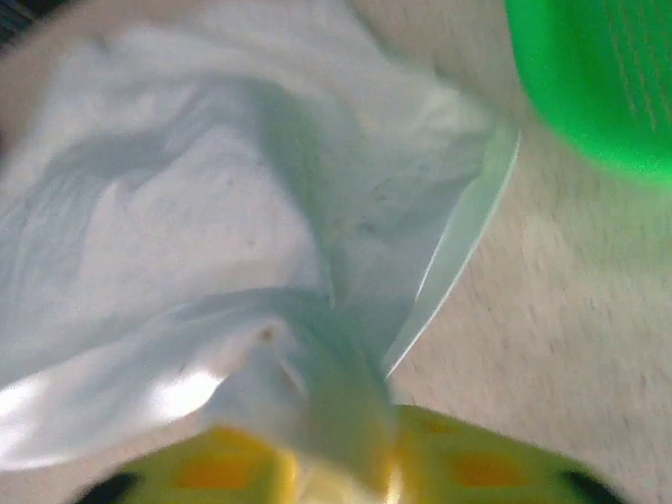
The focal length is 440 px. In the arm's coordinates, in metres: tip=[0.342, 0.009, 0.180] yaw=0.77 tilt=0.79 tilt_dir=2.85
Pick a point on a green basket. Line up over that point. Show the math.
Green basket: pixel (606, 56)
Where the gripper would land: (345, 426)
Gap right in the picture ≈ 0.078 m
Gap up in the picture ≈ 0.170 m
Picture right, in the arm's axes = (cos(yaw), sin(yaw)) = (cos(0.77), sin(0.77)) = (0.718, 0.696)
Picture up, in the arm's axes = (-sin(yaw), cos(yaw)) = (-0.696, 0.718)
Move = gap right · picture right + gap up · picture up = 0.078 · (0.718, 0.696) + 0.170 · (-0.696, 0.718) = (-0.062, 0.176) m
Goal = tip + move = (0.342, 0.009) + (-0.062, 0.176) = (0.280, 0.185) m
Length of the move = √((-0.062)² + 0.176²) = 0.187 m
Lined up before the move (within 0.02 m)? 0.187 ≥ 0.02, so no
